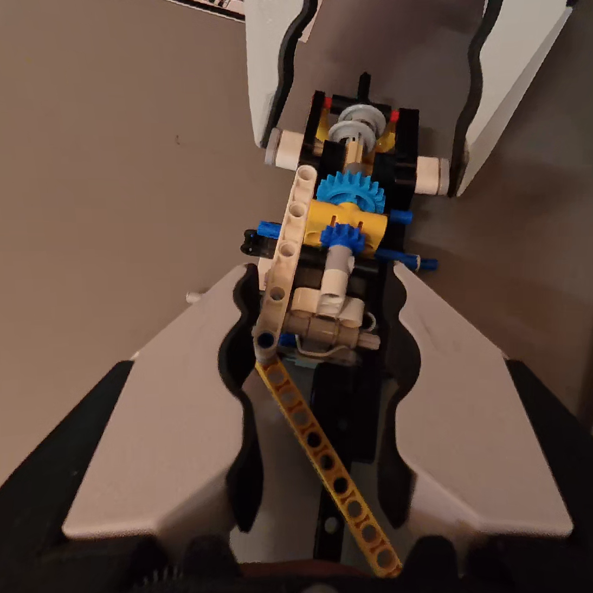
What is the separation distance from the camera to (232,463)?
71 mm

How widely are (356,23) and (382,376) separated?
0.20 meters

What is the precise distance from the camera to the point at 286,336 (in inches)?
5.90

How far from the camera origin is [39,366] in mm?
167

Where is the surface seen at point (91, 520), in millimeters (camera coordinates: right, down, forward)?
(-30, 33, 64)

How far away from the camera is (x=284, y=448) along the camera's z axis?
15.9 centimetres

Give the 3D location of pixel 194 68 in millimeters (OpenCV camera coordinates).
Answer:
(-50, -111, 227)

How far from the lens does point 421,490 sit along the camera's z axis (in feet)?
0.22

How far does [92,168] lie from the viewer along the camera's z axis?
20.1cm

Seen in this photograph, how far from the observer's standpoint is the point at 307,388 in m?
0.17

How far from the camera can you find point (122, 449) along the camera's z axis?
0.08 meters

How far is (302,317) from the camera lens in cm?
13.7

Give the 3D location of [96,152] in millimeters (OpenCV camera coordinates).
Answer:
(-88, -62, 204)
